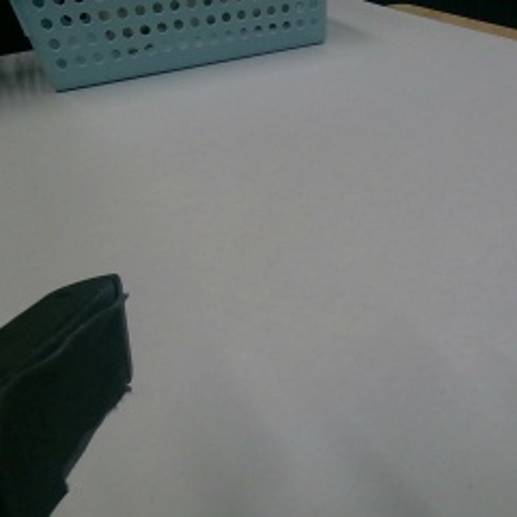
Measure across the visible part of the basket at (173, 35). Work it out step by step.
Actual size: about 25.7 cm
Edge pixels: (31, 45), (317, 45)
Size in pixels = 317 - 31 = 286 px
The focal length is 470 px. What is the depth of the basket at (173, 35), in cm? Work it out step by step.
Depth = focal length * actual size / size in pixels = 470 * 25.7 / 286 = 42.2 cm
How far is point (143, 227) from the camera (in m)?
0.235
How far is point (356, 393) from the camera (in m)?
0.156
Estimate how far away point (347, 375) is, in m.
0.162
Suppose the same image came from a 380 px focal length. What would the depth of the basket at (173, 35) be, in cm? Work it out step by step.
Depth = focal length * actual size / size in pixels = 380 * 25.7 / 286 = 34.1 cm
